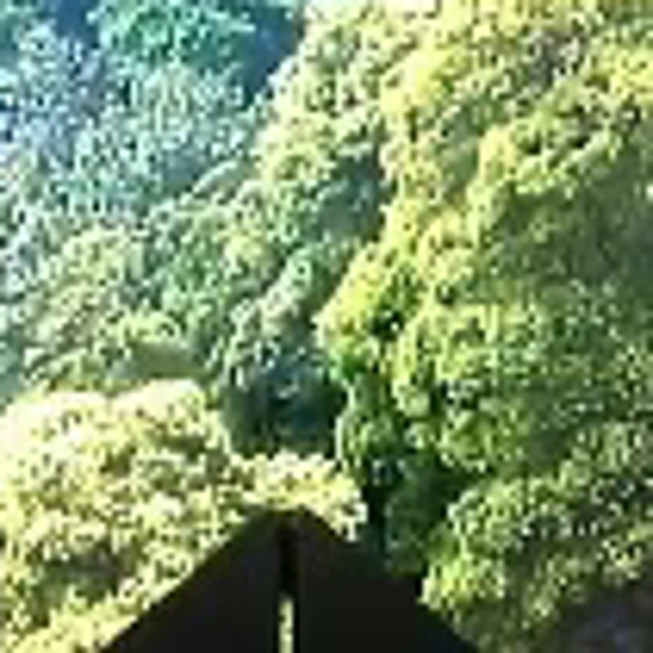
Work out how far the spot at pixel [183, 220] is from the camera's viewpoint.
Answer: 0.399 meters
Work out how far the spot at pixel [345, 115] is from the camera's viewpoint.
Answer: 0.392 meters
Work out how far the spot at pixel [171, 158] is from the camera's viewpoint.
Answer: 0.400 meters
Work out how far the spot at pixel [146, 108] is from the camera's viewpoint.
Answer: 0.401 meters
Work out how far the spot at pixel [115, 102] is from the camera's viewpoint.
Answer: 0.403 meters
